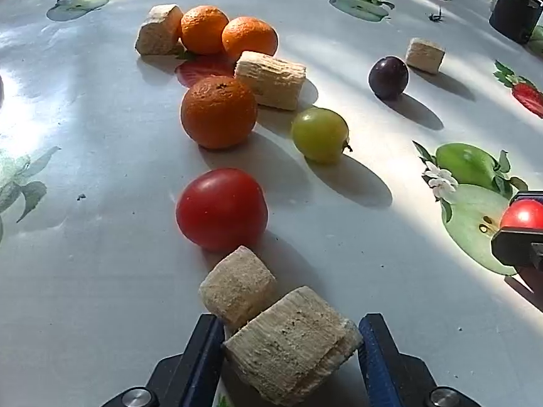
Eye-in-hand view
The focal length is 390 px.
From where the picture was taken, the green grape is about 18 centimetres away.
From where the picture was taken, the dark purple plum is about 22 centimetres away.
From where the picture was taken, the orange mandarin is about 16 centimetres away.
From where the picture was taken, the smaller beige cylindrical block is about 12 centimetres away.
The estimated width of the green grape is 3 centimetres.
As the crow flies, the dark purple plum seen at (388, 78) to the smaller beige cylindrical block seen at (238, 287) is 17 centimetres.
